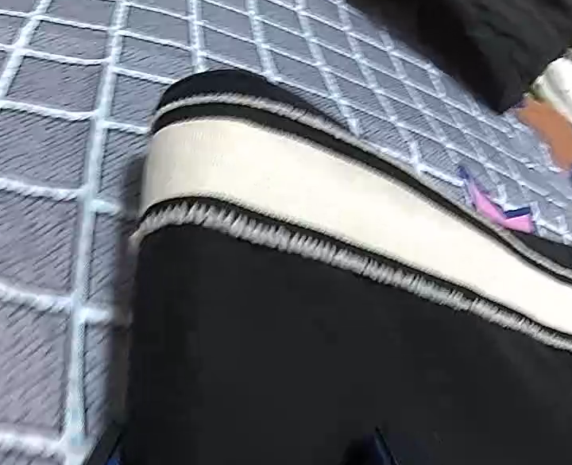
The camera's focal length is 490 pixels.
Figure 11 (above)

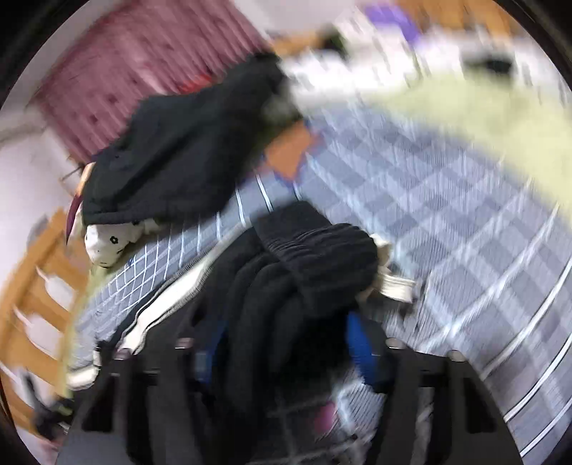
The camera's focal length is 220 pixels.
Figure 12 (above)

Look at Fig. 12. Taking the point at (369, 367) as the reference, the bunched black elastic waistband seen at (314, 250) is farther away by 5 cm.
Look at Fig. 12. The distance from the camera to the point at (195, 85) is 158 cm.
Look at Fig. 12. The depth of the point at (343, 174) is 27 cm.
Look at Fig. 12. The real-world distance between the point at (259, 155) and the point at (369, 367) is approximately 43 cm.
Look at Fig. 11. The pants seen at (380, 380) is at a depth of 12 cm.
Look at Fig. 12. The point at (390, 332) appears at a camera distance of 13 cm.
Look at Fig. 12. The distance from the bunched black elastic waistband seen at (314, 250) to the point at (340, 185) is 16 cm.
